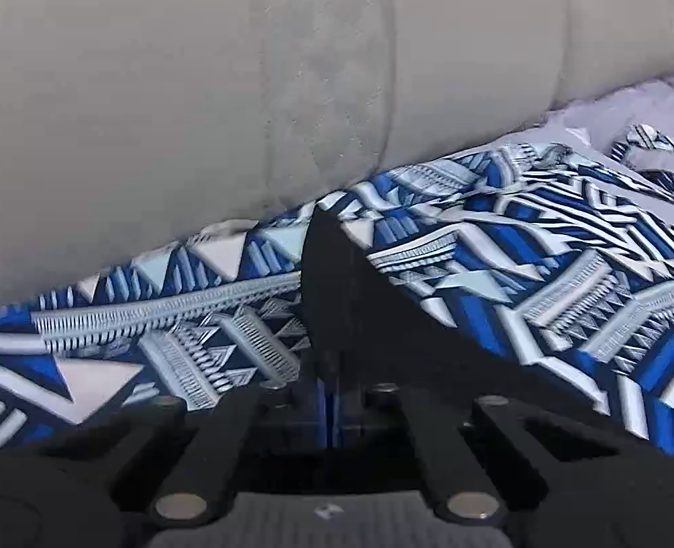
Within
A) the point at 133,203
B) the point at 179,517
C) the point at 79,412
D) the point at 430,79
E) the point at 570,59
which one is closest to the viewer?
the point at 179,517

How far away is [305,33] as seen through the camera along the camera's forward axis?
0.217m

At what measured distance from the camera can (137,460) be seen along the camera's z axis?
0.067m

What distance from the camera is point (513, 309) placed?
20.6 cm

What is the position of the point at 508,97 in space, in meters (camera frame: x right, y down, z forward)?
(0.128, -0.129, 0.341)

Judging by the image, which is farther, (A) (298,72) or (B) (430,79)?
(B) (430,79)

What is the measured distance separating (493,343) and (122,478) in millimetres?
158

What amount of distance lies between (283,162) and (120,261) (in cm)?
9.4

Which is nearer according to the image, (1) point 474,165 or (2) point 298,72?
(2) point 298,72

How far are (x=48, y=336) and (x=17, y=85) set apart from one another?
3.97 inches

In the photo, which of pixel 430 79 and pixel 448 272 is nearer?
pixel 448 272

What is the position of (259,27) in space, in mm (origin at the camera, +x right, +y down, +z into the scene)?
(-35, -110, 204)

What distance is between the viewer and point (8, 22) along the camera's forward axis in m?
0.143

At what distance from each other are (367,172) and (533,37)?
18.6 centimetres

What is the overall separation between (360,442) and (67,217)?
0.545 ft

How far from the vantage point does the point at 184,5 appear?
181mm

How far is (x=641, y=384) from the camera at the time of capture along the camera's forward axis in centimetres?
17.6

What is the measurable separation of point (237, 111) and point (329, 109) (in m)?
0.051

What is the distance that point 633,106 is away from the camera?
490 millimetres

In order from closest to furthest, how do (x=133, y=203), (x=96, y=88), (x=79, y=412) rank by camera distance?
(x=79, y=412) < (x=96, y=88) < (x=133, y=203)

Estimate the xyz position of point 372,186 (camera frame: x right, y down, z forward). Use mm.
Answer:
(20, -49, 279)

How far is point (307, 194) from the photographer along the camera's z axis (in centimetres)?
26.5

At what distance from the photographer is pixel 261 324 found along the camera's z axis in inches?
7.74
